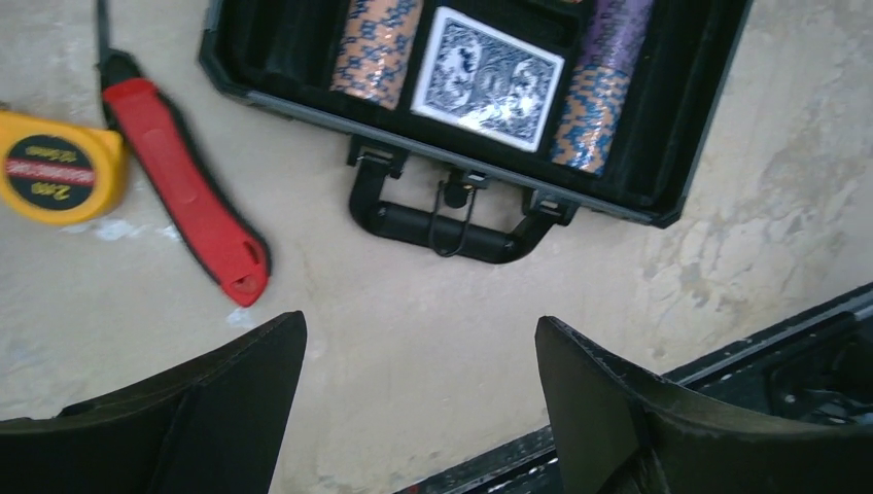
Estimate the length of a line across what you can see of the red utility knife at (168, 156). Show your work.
Actual size ≈ 16.5 cm
Edges: (98, 49), (260, 296)
Size in the image = √((260 − 98)² + (296 − 49)²) = 295 px
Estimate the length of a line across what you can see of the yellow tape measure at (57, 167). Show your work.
Actual size ≈ 5.5 cm
Edges: (45, 223), (68, 123)
Size in the image = √((68 − 45)² + (223 − 123)²) = 103 px
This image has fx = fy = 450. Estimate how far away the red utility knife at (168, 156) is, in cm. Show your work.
Distance from the camera = focal length × actual size / size in the image = 450 × 16.5 / 295 = 25.2 cm
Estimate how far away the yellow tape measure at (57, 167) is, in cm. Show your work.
Distance from the camera = focal length × actual size / size in the image = 450 × 5.5 / 103 = 24.0 cm
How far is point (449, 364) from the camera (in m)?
0.348
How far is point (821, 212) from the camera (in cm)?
43.3
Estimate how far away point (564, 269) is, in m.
0.361
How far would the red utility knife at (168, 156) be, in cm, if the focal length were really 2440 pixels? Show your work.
Distance from the camera = focal length × actual size / size in the image = 2440 × 16.5 / 295 = 136.5 cm
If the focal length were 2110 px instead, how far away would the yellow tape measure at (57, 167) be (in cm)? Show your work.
Distance from the camera = focal length × actual size / size in the image = 2110 × 5.5 / 103 = 112.7 cm
